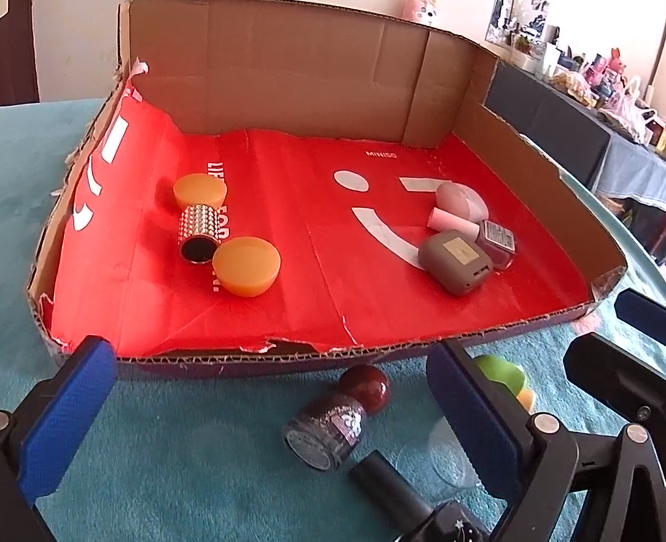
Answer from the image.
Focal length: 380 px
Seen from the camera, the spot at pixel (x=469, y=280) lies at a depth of 24 centimetres.
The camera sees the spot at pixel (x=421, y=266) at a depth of 26 centimetres.
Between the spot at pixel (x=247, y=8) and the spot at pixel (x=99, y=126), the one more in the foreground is the spot at pixel (x=99, y=126).
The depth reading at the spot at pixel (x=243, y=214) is 26 centimetres.
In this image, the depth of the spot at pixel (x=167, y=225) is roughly 22 centimetres.
